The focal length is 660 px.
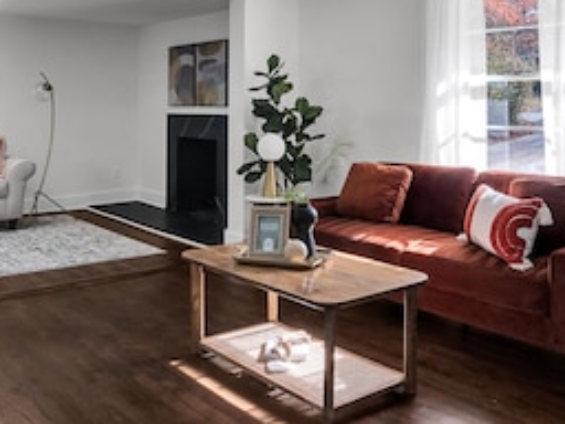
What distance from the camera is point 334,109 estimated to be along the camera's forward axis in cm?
519

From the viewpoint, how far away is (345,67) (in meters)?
5.04

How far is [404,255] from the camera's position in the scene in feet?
11.8

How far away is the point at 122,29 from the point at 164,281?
4.59 m

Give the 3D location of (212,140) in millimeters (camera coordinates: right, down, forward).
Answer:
(-738, -807, 7227)

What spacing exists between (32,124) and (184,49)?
1.94 m

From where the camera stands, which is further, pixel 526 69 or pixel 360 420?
pixel 526 69

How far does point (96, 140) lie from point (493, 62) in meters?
5.50

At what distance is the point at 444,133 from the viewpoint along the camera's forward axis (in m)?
4.24

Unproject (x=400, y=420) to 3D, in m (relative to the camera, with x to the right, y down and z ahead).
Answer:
(0.47, 0.79, 2.65)

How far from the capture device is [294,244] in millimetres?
3218

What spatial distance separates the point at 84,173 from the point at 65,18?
1838 millimetres

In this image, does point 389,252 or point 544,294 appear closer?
point 544,294

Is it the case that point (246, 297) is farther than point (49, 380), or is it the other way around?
point (246, 297)

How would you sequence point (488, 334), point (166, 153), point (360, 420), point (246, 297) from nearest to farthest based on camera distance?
point (360, 420), point (488, 334), point (246, 297), point (166, 153)

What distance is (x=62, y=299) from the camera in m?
4.34

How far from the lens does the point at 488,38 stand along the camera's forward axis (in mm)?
3999

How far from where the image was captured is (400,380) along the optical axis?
2856 mm

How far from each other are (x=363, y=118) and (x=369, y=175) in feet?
2.51

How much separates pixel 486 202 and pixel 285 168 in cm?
194

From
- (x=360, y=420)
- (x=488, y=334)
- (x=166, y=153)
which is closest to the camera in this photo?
(x=360, y=420)

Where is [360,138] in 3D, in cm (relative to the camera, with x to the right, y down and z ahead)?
(61, -58, 499)

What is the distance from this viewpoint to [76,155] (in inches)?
318
